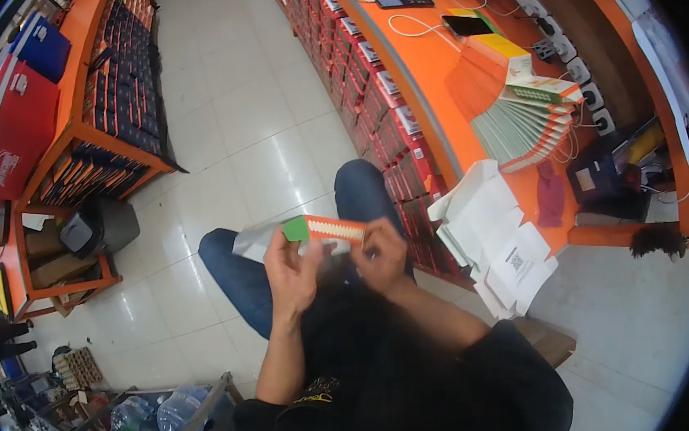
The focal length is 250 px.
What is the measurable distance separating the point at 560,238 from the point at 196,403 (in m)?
1.663

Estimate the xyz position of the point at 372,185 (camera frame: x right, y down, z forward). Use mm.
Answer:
(69, -72, 609)

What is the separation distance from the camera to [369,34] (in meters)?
0.493

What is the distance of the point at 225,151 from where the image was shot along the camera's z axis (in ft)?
3.971

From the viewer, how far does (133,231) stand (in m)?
1.136

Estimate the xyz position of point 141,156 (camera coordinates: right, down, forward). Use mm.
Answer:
(-975, -298, 906)

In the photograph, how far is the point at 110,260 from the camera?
41.70 inches

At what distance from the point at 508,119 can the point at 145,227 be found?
167.5 cm

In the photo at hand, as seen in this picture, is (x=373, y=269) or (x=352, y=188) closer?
(x=373, y=269)

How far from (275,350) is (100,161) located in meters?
1.151

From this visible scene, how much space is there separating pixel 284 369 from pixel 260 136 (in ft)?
3.854

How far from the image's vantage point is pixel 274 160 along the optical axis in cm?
127.1

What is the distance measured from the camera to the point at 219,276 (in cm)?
54.1

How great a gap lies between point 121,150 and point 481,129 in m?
1.310

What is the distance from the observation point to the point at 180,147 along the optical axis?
1184 mm

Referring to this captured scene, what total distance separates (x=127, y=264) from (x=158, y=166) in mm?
672

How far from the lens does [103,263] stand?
97.4 cm

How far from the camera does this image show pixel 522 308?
408 mm

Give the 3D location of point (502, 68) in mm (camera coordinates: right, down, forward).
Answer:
(264, -241, 303)
